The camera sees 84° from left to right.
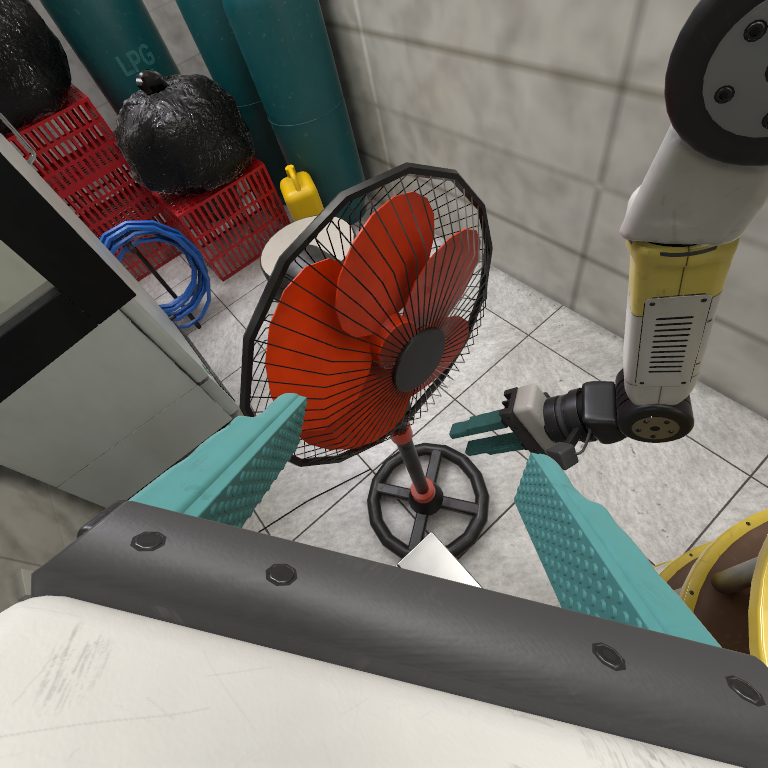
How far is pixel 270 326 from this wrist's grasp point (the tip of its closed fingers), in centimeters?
34.4

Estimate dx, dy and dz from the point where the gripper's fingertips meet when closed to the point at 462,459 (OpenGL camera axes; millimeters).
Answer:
(258, -232, -1277)

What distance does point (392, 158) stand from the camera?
2.068m

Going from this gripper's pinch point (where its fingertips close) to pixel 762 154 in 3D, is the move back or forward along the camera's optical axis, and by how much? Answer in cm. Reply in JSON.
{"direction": "forward", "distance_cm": 4.7}

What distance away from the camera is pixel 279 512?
1.542 meters

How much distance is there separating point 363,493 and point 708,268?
4.360 ft

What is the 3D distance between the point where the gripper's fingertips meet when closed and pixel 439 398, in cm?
149.4

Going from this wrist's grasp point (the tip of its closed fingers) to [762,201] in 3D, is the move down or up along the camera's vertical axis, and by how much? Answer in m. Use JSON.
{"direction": "up", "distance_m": 0.141}

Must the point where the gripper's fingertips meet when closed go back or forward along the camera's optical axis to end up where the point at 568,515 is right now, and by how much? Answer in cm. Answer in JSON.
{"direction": "back", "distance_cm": 5.0}

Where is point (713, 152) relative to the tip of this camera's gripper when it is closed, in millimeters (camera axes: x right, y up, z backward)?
(176, 160, -59)

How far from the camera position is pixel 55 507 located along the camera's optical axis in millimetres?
1430

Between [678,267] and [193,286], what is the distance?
2.212 m

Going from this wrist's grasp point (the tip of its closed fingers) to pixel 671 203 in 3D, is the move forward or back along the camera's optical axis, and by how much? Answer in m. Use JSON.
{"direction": "forward", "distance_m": 0.103}

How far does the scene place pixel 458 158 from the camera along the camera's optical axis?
67.34 inches

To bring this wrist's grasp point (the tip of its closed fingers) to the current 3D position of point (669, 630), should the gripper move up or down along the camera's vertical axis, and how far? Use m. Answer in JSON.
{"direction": "down", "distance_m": 0.023}

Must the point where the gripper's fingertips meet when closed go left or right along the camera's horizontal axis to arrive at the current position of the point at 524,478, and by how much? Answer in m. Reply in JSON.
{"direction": "right", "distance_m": 0.047}

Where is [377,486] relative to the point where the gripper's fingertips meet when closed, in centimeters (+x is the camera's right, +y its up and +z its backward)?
(-3.5, -32.7, -128.9)

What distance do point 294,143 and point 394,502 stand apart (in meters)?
1.679

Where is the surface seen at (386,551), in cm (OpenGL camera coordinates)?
(0.8, -54.9, -139.1)

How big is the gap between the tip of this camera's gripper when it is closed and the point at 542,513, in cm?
5.8
